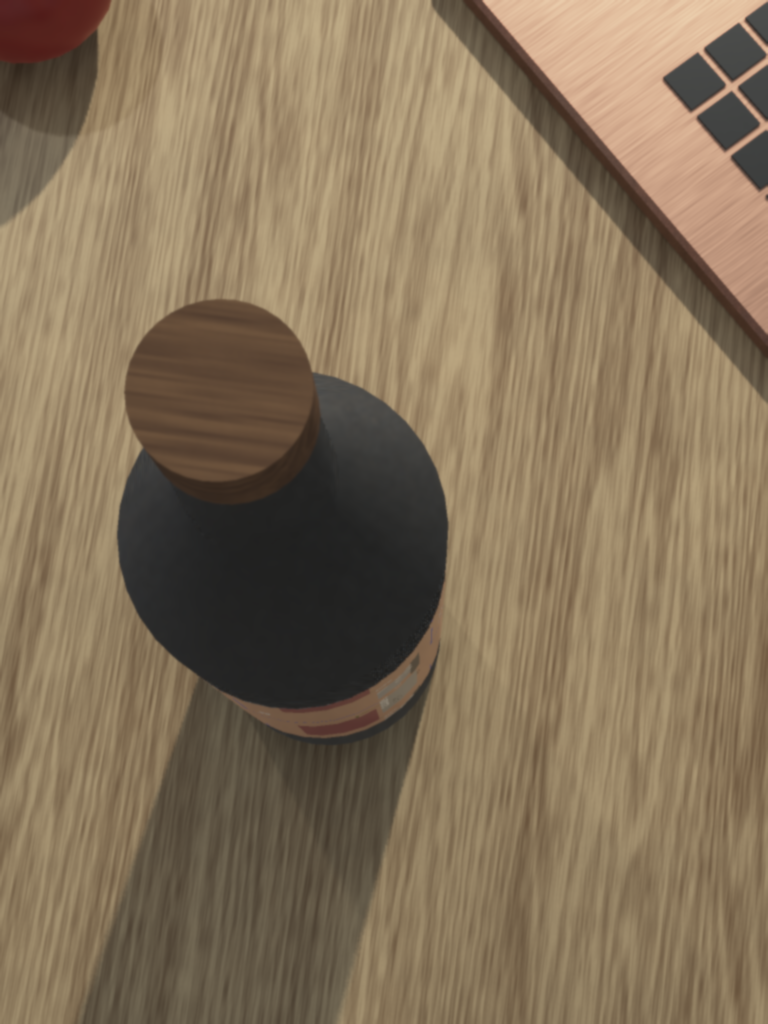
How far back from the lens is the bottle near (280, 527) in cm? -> Around 29.1 cm.
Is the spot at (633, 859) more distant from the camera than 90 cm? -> No.
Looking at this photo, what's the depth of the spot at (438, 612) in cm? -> Around 40.9 cm.
